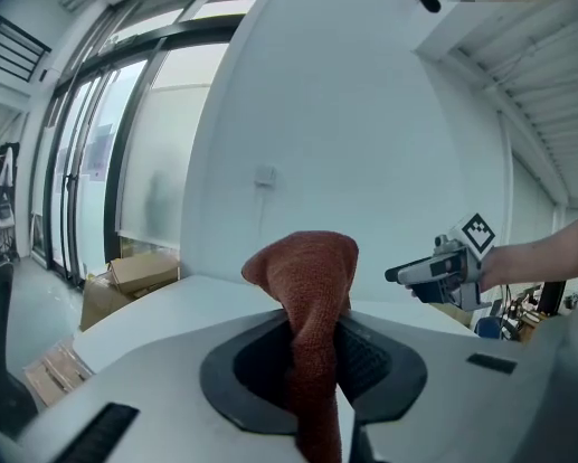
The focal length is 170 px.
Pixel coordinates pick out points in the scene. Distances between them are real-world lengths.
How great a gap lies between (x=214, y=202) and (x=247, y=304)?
1.541ft

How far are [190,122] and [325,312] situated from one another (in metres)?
1.476

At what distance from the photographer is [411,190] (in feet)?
2.433

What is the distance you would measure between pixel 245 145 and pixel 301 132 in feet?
0.877

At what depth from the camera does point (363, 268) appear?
76.0cm

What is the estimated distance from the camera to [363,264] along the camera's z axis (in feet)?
2.493

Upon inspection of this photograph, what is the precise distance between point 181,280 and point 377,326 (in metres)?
0.820

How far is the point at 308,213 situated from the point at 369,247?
0.342 metres

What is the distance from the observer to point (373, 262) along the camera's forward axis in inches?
29.83

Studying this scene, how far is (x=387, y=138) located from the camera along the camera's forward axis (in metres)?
0.721

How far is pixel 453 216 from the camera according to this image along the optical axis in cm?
75.9

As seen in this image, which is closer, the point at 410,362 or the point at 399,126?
the point at 410,362

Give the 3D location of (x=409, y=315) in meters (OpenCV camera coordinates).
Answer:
(0.496, 0.359, 0.560)

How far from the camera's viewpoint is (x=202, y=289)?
0.648 m

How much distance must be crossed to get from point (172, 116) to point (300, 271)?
1589mm

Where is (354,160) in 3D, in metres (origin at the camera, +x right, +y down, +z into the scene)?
(0.312, -0.342, 0.733)

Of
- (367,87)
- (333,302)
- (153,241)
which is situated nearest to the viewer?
(333,302)

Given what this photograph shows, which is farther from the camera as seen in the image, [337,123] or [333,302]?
[337,123]

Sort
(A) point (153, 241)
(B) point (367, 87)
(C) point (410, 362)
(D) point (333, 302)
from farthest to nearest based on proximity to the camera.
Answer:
1. (A) point (153, 241)
2. (B) point (367, 87)
3. (D) point (333, 302)
4. (C) point (410, 362)

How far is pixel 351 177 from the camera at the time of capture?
0.739 metres

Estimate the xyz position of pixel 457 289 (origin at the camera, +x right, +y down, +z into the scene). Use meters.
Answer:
(0.270, 0.096, 0.189)

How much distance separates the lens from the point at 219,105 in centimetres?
69.7
